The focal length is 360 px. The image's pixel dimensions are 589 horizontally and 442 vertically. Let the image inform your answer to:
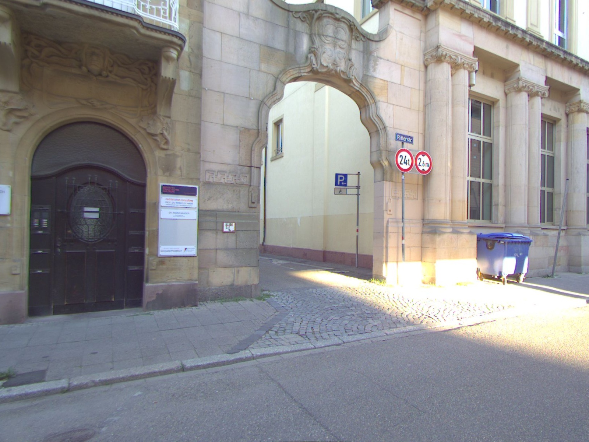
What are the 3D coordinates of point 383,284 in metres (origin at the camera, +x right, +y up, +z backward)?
(2.14, -1.48, -8.61)

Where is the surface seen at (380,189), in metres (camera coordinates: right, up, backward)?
(2.20, 0.77, -9.10)

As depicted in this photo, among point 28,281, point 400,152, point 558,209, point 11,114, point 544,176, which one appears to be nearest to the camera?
point 11,114

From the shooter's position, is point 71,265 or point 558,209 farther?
point 558,209

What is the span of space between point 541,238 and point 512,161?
2.67 meters

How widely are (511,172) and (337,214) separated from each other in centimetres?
578

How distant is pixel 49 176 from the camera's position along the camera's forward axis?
584cm

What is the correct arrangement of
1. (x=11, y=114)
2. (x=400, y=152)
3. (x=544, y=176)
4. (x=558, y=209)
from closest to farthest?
(x=11, y=114) → (x=400, y=152) → (x=558, y=209) → (x=544, y=176)

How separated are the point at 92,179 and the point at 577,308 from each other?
948 cm

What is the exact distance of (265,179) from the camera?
750 inches

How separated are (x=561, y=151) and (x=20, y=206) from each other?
15987 millimetres

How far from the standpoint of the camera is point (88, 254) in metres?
6.11

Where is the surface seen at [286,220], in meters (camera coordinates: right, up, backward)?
(-0.36, 0.01, -16.85)

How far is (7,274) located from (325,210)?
9.99 m

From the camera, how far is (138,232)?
644 cm

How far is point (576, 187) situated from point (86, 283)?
15.3 meters

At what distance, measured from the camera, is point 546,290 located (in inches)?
343

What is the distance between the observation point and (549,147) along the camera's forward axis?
1312cm

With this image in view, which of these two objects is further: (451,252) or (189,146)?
(451,252)

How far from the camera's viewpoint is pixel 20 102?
17.7ft

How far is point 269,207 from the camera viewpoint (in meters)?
18.6

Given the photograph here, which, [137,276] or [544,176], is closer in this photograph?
[137,276]

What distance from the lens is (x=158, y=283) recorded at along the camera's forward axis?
6223 mm
